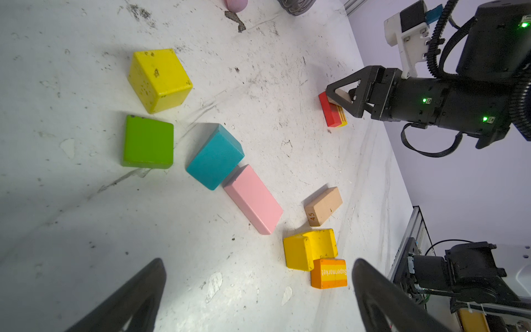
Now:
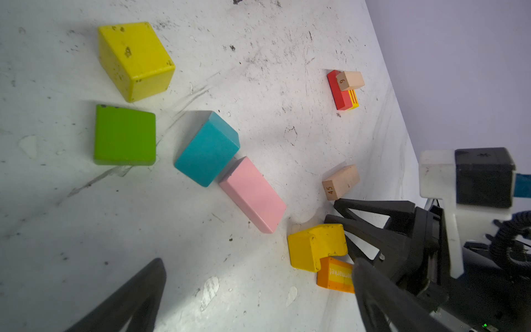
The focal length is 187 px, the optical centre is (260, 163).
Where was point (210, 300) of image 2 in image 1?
[214, 293]
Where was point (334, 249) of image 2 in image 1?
[325, 251]
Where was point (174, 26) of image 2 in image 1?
[189, 50]
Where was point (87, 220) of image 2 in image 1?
[112, 214]
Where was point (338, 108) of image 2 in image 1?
[328, 125]
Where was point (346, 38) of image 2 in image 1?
[336, 63]
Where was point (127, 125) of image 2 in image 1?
[151, 133]
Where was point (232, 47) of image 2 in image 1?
[237, 69]
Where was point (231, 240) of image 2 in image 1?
[233, 239]
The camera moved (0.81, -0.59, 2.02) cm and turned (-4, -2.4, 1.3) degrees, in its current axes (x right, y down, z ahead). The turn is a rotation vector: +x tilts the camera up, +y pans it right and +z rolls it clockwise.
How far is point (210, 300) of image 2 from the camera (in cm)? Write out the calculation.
Same point in image 1: (214, 293)
Lens distortion: small, but non-square pixels can throw off triangulation
Estimated depth ≈ 13.3 cm
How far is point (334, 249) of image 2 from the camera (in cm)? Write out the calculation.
Same point in image 1: (325, 251)
Lens distortion: small, but non-square pixels can throw off triangulation
Estimated depth ≈ 19.4 cm
